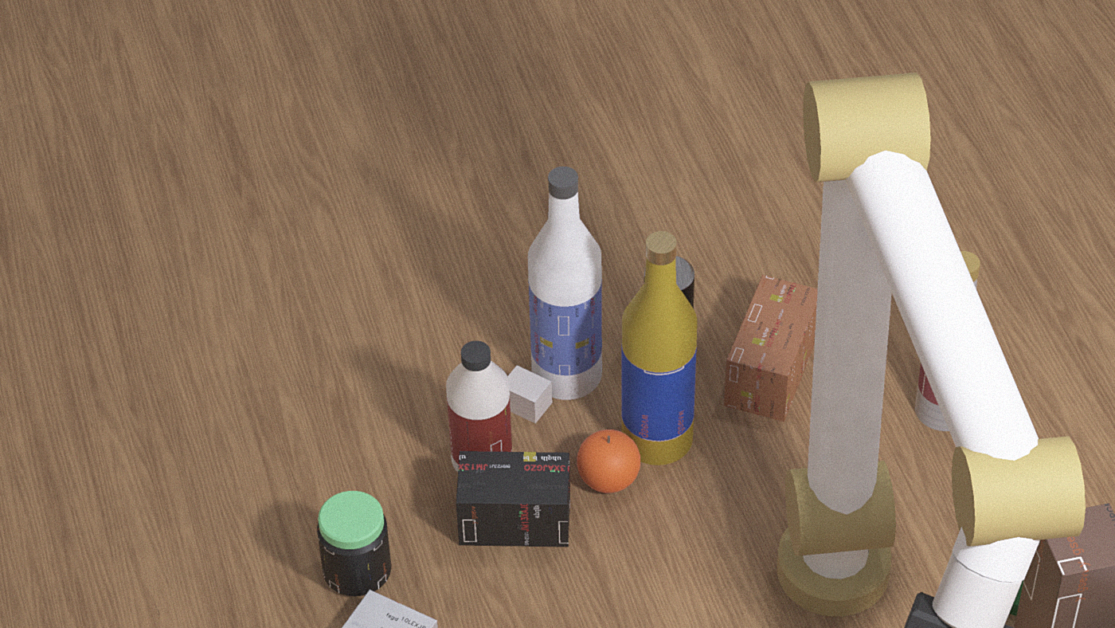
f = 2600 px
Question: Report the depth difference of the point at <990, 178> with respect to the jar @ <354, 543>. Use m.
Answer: Relative to the jar @ <354, 543>, the point at <990, 178> is further back by 0.45 m.

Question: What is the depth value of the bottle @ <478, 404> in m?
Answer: The camera is separated from the bottle @ <478, 404> by 2.63 m.

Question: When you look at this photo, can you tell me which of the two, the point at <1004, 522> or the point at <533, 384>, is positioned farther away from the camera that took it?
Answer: Between the point at <1004, 522> and the point at <533, 384>, the greater distance from the camera belongs to the point at <533, 384>.

